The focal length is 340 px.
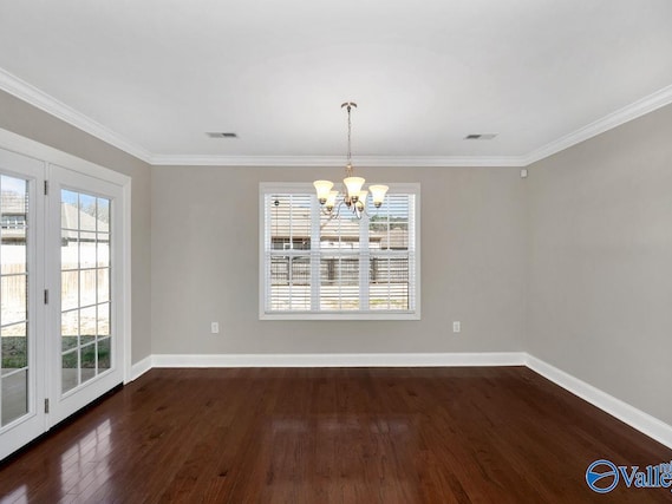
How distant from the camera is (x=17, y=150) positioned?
2.27m

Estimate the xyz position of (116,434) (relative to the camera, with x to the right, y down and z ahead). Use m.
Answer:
(-1.69, 1.41, 2.56)

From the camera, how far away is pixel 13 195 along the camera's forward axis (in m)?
2.30

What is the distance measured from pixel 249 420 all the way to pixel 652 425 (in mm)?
3110

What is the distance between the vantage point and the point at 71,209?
2832mm

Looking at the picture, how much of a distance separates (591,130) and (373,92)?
2.18 meters

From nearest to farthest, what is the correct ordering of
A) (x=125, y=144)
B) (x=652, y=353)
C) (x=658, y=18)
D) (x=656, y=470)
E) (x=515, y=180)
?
1. (x=658, y=18)
2. (x=656, y=470)
3. (x=652, y=353)
4. (x=125, y=144)
5. (x=515, y=180)

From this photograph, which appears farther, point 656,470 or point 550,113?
point 550,113

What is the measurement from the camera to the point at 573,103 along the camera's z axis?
267 cm

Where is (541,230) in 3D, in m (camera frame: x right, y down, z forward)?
(2.34, -0.24, 3.87)

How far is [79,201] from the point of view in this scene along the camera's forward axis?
292 centimetres

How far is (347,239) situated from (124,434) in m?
2.86

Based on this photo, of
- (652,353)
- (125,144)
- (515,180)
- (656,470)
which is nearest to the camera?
(656,470)

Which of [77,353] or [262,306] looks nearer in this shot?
[77,353]

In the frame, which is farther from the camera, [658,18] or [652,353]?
[652,353]

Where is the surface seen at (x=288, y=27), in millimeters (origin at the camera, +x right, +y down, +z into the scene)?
(-246, -1163, 1737)

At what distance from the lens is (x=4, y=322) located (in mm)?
2220

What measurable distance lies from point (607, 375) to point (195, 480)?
3.40 metres

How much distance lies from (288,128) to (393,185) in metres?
1.56

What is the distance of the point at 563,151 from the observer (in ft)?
11.6

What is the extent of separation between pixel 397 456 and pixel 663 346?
2.13 metres

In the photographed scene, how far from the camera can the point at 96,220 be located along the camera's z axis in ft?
10.3

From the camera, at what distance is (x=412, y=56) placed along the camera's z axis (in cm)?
201
